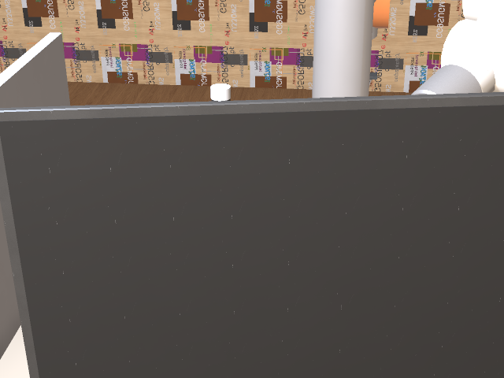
Who is nearer to the camera, pixel (138, 96) or pixel (496, 50)? pixel (496, 50)
Need depth of pixel (68, 318) from the camera. Roughly is fine. 75 centimetres
How far from the camera would you say pixel (150, 118) is? Roughly is fine. 66 centimetres
Say the depth of pixel (120, 146). Roughly is fine. 67 centimetres
From pixel (68, 318), how far is pixel (150, 118)? Roughly is fine. 22 centimetres
how far away is pixel (277, 174) from pixel (496, 50)
Roughly is fine. 43 centimetres
How far do you reckon pixel (120, 146) is from pixel (261, 191)? Roughly is fine. 13 centimetres
Let me know the depth of pixel (277, 174). Roughly is fine. 69 centimetres
